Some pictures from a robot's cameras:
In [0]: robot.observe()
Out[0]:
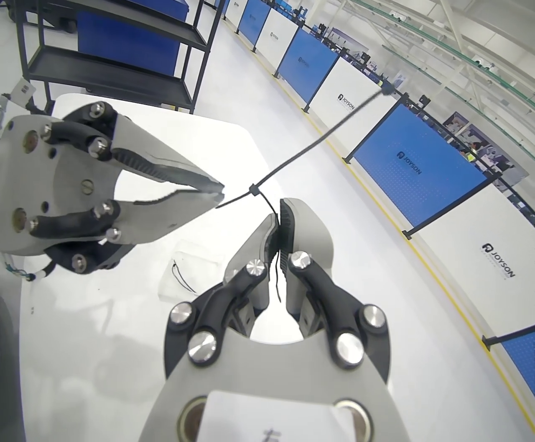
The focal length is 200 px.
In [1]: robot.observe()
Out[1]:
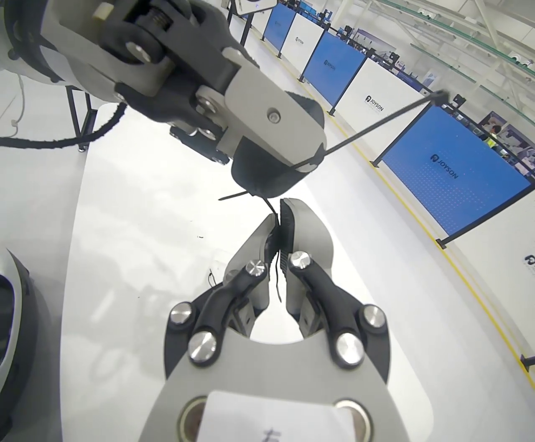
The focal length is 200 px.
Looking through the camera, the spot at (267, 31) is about 4.6 m away.
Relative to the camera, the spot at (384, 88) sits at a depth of 3.0 m.
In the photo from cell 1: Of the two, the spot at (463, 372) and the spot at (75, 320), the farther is the spot at (463, 372).
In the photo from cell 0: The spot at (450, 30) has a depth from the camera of 4.1 m.
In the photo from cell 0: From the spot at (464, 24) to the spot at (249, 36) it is 4.9 m.
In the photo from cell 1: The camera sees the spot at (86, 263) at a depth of 0.3 m.
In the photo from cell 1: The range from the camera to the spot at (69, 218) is 0.9 m.
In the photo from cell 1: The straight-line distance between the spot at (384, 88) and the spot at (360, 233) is 2.5 m.
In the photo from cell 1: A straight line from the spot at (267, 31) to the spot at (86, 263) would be 6.2 m long.
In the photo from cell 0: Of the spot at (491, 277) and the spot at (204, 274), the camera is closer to the spot at (204, 274).
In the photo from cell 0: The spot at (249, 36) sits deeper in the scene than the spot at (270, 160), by 2.3 m.
